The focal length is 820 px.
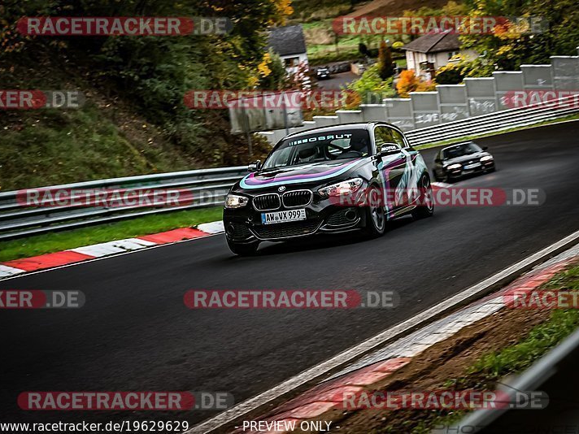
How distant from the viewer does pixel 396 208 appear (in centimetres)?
1173

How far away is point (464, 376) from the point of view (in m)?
4.34

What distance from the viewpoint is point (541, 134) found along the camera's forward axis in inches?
1405

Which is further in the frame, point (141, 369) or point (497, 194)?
point (497, 194)

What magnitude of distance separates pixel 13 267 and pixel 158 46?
14385 mm

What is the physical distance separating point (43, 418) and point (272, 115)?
59.3 ft

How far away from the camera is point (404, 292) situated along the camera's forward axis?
23.9 feet

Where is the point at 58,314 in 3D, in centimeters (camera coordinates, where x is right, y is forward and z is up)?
(-228, 806, -96)

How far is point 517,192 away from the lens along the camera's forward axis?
14.9 metres

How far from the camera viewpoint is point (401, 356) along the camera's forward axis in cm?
507

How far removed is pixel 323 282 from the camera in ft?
26.4

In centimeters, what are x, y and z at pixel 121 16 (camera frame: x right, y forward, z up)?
(-504, 2447, 601)

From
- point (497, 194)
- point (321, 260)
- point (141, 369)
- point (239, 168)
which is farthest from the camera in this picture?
point (239, 168)

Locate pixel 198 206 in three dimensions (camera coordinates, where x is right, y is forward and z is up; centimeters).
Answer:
(-212, 1888, 24)

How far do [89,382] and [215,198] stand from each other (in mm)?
14247

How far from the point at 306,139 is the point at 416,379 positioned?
7558mm

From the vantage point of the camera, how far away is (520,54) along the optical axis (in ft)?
176

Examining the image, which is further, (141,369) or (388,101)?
(388,101)

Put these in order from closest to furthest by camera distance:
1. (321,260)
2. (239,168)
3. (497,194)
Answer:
(321,260) → (497,194) → (239,168)

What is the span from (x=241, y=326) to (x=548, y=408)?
4.54 meters

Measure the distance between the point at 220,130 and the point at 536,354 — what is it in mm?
24476

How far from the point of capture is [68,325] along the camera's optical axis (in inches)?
290

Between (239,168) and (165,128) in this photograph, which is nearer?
(239,168)
